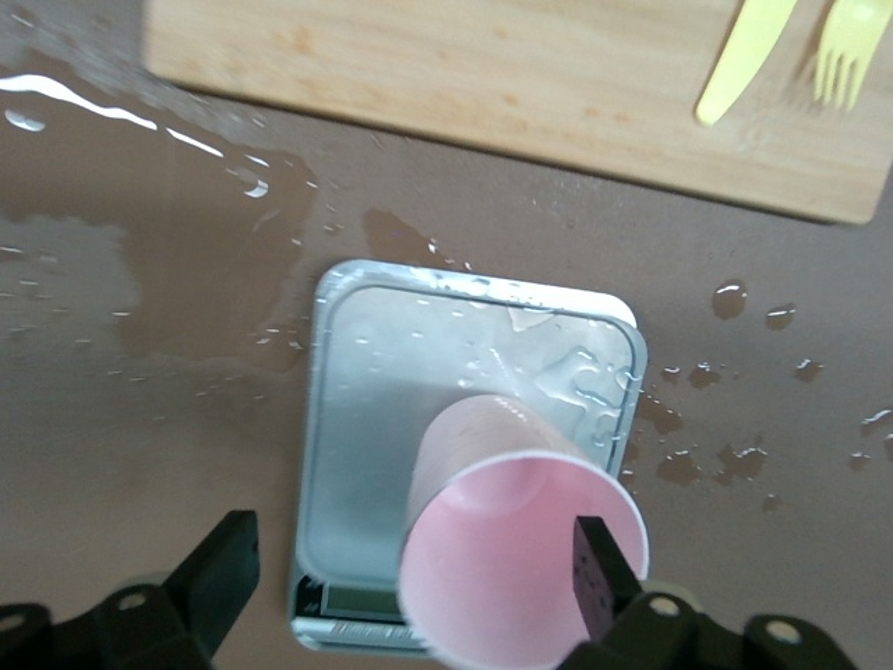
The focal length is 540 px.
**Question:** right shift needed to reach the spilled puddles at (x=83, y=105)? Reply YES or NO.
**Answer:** NO

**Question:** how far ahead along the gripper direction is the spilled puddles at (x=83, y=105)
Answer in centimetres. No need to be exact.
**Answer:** 8 cm forward.

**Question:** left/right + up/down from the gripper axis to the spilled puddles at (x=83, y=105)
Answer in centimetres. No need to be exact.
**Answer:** 15 cm left / 16 cm up.

